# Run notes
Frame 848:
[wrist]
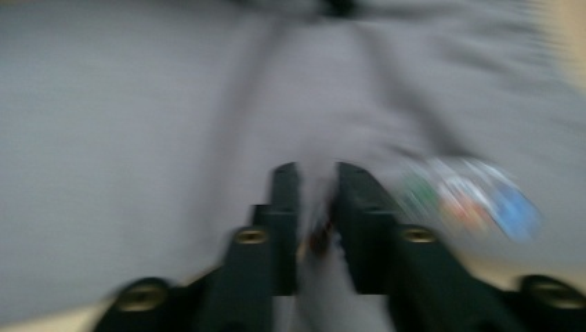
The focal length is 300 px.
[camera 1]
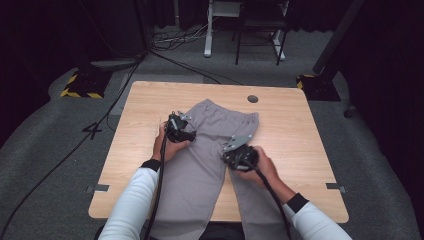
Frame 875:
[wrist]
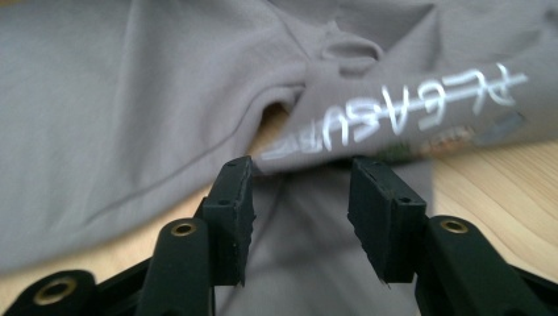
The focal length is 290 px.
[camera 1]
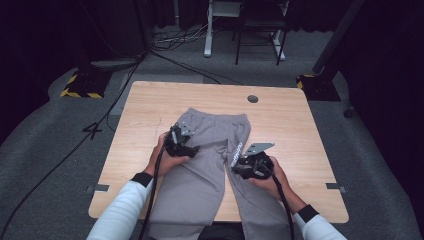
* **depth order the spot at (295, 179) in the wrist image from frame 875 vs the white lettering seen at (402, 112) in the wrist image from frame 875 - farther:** spot at (295, 179) in the wrist image from frame 875
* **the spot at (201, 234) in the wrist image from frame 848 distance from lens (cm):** 16.1
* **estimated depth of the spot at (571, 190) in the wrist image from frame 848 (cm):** 20.2
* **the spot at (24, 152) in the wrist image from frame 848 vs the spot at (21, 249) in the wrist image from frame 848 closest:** spot at (21, 249) in the wrist image from frame 848
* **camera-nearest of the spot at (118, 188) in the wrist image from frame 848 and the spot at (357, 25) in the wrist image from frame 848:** spot at (118, 188) in the wrist image from frame 848
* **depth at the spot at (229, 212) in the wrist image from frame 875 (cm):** 6.9
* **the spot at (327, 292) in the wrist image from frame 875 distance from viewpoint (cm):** 11.2
